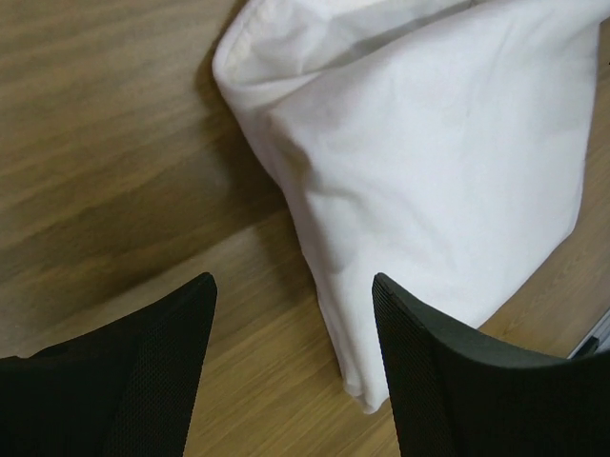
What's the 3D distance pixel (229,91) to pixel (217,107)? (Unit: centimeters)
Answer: 1.2 centimeters.
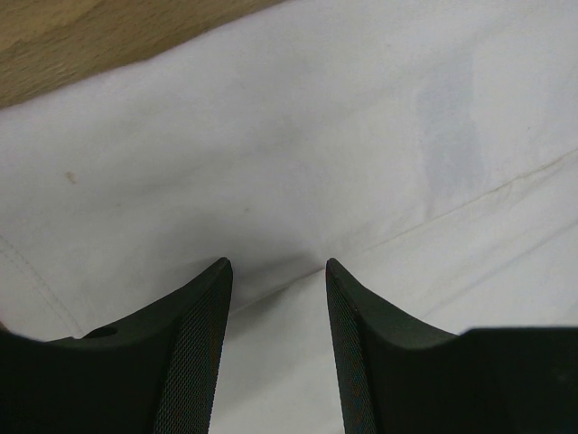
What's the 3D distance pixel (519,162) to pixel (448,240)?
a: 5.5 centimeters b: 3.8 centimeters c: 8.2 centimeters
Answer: a
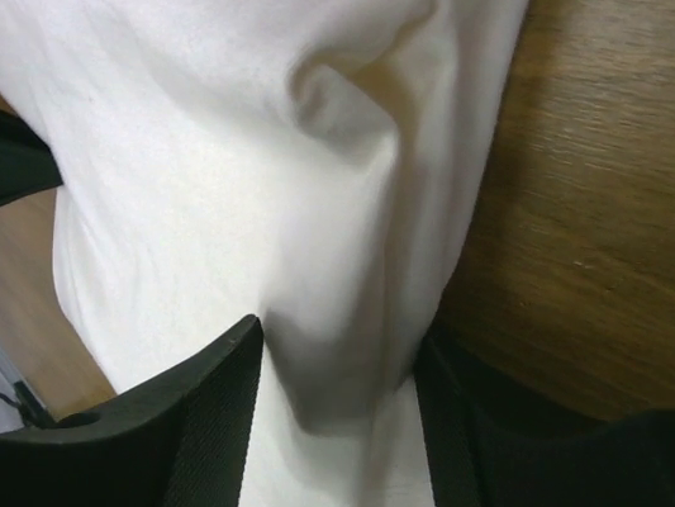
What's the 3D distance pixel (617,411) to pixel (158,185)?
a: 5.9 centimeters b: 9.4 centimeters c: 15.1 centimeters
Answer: c
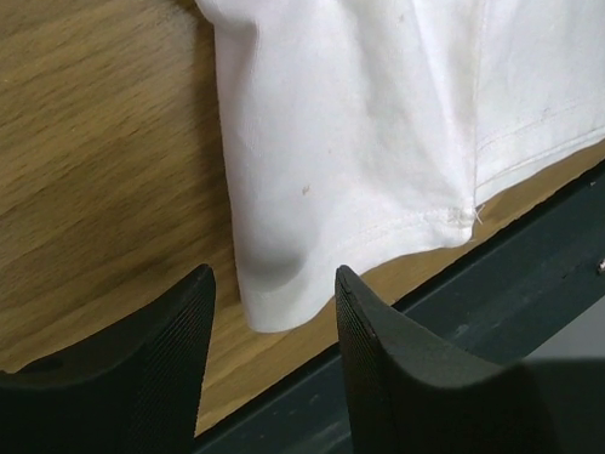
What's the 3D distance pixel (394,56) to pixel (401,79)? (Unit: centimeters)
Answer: 0.9 centimeters.
